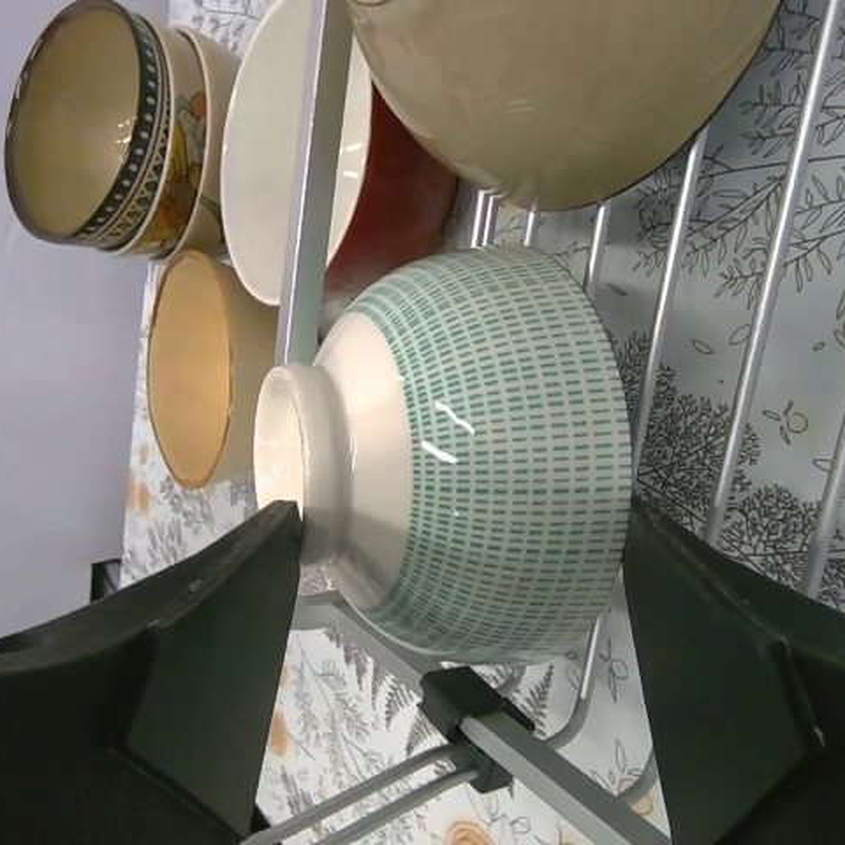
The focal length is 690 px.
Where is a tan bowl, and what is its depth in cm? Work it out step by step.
Pixel: (210, 333)
Opposite edges: (185, 487), (226, 265)
Size in the image = √((226 − 185)² + (487 − 265)²) = 226 px
True size ≈ 11.0 cm
Distance from the camera = focal length × true size / size in the image = 690 × 11.0 / 226 = 33.6 cm
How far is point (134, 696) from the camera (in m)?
0.074
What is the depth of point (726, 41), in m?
0.135
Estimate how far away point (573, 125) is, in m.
0.145
